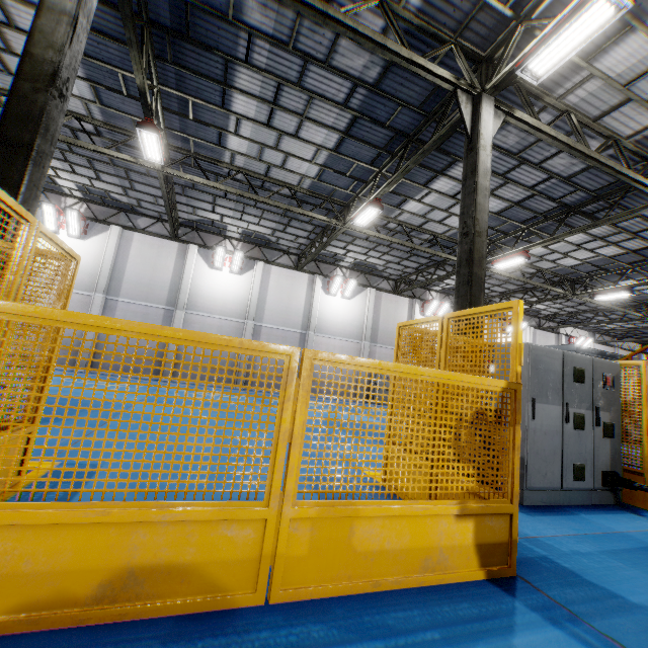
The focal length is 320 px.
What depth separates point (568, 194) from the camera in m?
12.0

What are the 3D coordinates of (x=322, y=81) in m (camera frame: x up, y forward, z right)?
(6.58, 8.80, -0.04)

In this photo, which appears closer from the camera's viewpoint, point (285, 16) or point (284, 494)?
point (284, 494)

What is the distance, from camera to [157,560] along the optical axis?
1735 mm

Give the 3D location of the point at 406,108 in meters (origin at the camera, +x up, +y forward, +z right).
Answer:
(6.18, 9.31, 2.37)

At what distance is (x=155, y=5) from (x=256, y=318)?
47.8 feet

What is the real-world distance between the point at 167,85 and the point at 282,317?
520 inches

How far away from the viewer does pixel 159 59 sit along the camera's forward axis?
8688 millimetres

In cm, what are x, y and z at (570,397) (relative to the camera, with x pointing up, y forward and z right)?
(-109, 481, 366)

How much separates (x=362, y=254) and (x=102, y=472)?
60.1 feet

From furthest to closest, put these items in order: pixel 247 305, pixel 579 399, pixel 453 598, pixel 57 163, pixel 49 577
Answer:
1. pixel 247 305
2. pixel 57 163
3. pixel 579 399
4. pixel 453 598
5. pixel 49 577

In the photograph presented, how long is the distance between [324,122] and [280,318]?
12498 millimetres

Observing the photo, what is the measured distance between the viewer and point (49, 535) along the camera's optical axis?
159 centimetres

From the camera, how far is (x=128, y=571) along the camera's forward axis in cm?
168

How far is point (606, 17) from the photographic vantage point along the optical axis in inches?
209

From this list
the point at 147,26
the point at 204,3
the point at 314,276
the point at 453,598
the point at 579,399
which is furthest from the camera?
the point at 314,276

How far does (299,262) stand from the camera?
21.3 metres

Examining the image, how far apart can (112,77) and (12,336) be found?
1177 cm

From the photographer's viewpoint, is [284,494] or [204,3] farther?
[204,3]

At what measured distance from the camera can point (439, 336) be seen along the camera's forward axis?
3838 millimetres

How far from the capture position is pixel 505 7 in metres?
6.55

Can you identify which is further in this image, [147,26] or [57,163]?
[57,163]

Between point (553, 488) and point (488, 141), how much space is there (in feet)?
22.4
